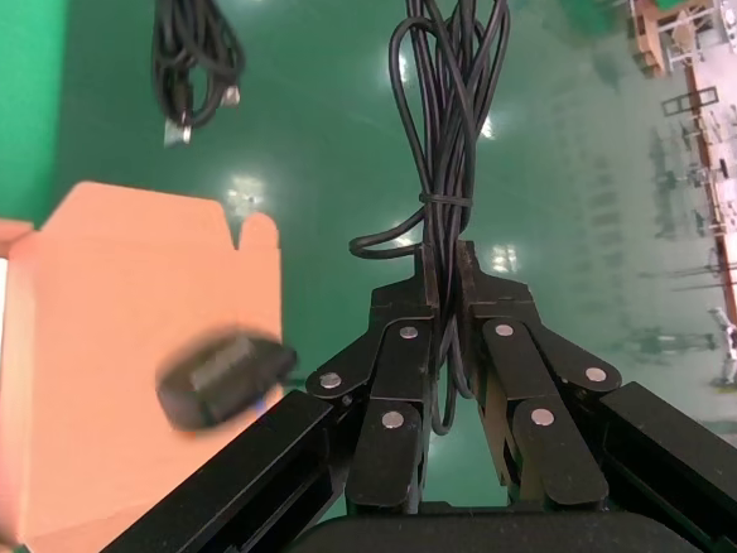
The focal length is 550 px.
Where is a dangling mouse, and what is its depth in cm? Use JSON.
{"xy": [224, 379], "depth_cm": 55.5}
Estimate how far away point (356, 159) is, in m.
0.87
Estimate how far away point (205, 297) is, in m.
0.55
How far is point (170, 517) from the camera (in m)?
0.07
